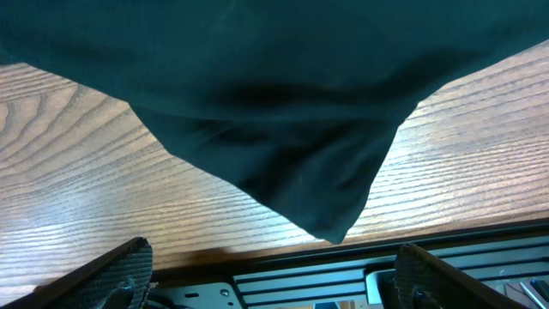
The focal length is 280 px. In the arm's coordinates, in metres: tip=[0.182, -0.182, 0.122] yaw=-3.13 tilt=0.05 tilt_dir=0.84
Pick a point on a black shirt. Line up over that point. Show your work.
Black shirt: pixel (283, 129)
Where the gripper would land: (281, 119)
Gap right in the image ≈ 0.002 m
Gap up in the image ≈ -0.008 m
Image right, in the arm's axes = (cos(yaw), sin(yaw)) = (cos(-3.13), sin(-3.13)) = (-1.000, -0.012)
Image up, in the arm's axes = (-sin(yaw), cos(yaw)) = (0.012, -1.000)
Move = gap right * image right + gap up * image up = 0.002 * (-1.000, -0.012) + (-0.008) * (0.012, -1.000) = (-0.002, 0.008) m
Goal = tip + move = (0.182, -0.182) + (-0.002, 0.008) = (0.180, -0.174) m
Distance to move = sqrt((-0.002)^2 + 0.008^2) = 0.008 m
Lined up before the move (within 0.02 m)? 0.008 < 0.02, so yes
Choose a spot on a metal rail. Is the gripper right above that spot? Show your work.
Metal rail: pixel (344, 279)
Where the gripper would land: (281, 119)
Gap right in the image ≈ 0.066 m
Gap up in the image ≈ -0.161 m
Image right, in the arm's axes = (cos(yaw), sin(yaw)) = (cos(-3.13), sin(-3.13)) = (-1.000, -0.012)
Image up, in the arm's axes = (-sin(yaw), cos(yaw)) = (0.012, -1.000)
Move = gap right * image right + gap up * image up = 0.066 * (-1.000, -0.012) + (-0.161) * (0.012, -1.000) = (-0.068, 0.160) m
Goal = tip + move = (0.182, -0.182) + (-0.068, 0.160) = (0.114, -0.022) m
Distance to move = sqrt((-0.068)^2 + 0.160^2) = 0.174 m
Lined up (within 0.02 m)? 0.174 >= 0.02, so no
